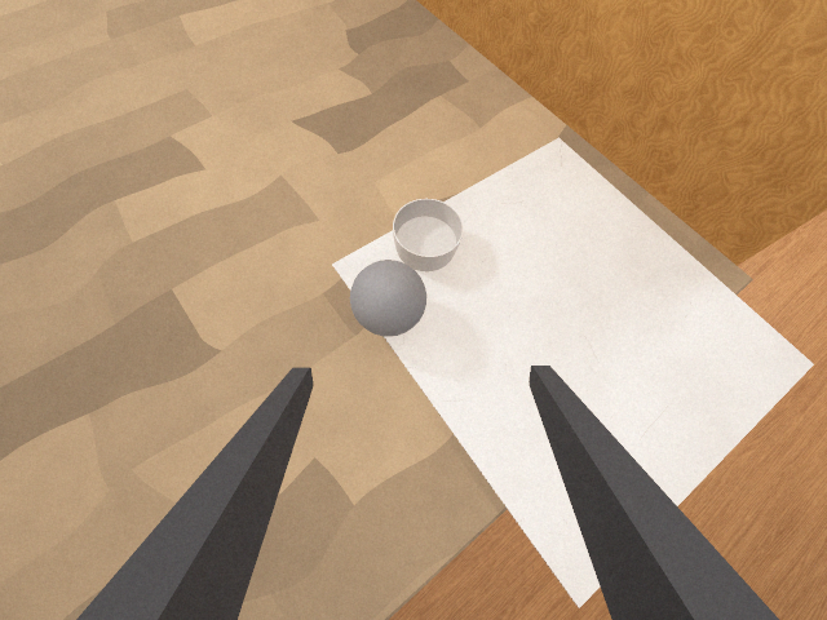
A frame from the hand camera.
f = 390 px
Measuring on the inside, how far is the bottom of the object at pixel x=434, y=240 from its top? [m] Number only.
0.021
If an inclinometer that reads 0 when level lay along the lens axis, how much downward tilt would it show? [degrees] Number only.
66
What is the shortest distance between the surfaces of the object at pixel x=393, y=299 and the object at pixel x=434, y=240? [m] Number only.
0.015
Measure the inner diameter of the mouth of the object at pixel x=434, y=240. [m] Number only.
0.056
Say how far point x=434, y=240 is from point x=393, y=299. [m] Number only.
0.098
